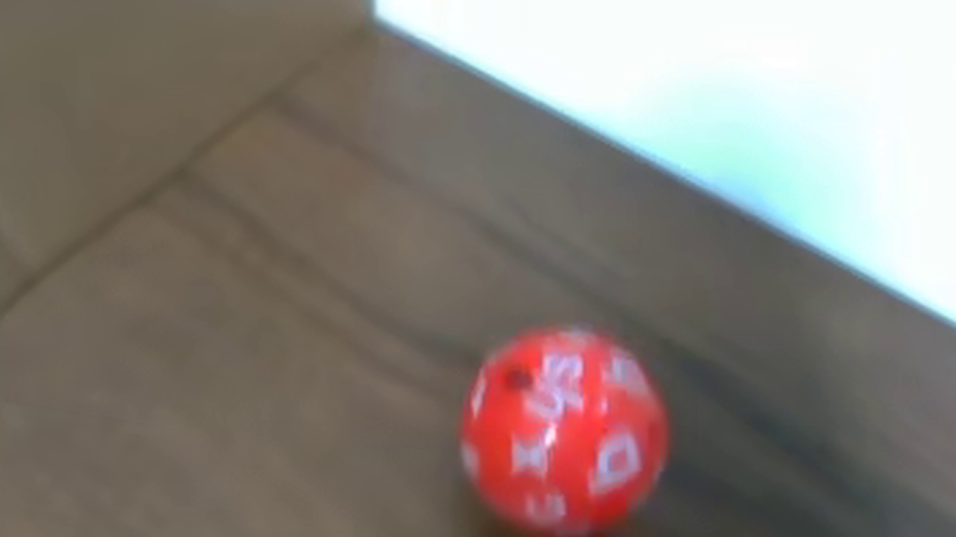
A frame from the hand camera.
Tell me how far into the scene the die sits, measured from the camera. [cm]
25.0
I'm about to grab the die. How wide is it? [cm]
6.2
